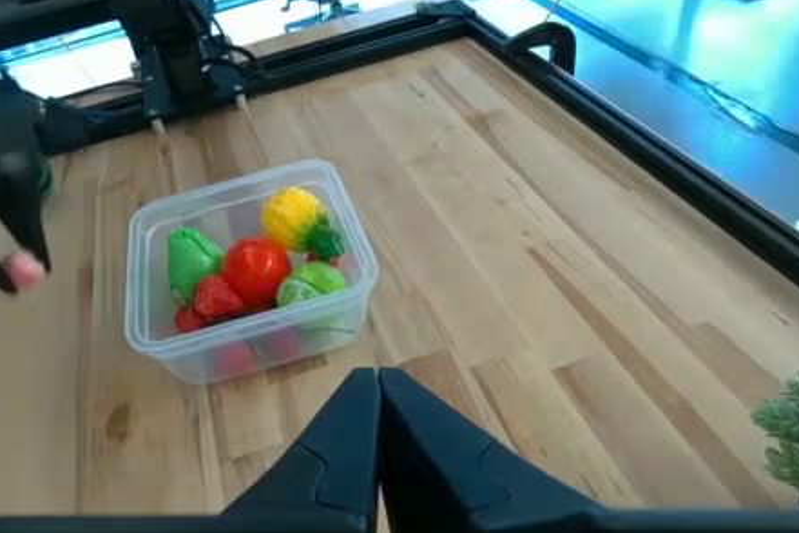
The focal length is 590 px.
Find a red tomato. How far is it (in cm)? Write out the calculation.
Pixel: (256, 263)
Edges: (239, 295), (272, 239)
Span in pixels = sqrt((272 - 239)^2 + (295 - 239)^2) = 65 px
Actual span ≈ 4.9 cm
Depth = focal length * actual span / span in pixels = 590 * 4.9 / 65 = 44.5 cm
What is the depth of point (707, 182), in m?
0.458
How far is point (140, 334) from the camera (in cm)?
37.7
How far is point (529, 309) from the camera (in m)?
0.417
